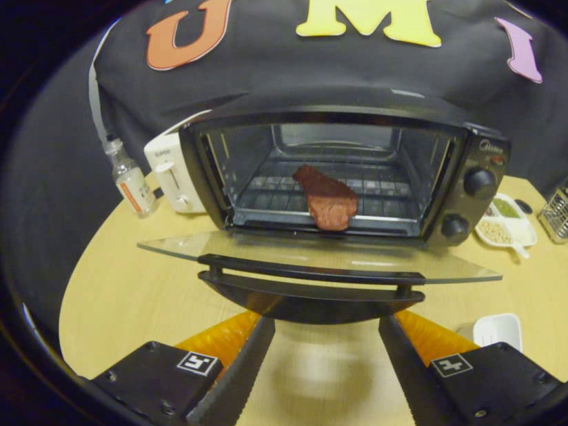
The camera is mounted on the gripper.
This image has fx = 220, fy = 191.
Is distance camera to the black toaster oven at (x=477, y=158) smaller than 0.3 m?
yes
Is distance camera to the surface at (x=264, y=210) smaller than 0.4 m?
yes
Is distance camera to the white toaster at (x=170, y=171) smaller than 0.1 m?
no
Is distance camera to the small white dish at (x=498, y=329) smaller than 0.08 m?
no
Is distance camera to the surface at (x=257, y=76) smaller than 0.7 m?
yes
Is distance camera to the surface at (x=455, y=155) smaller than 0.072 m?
no
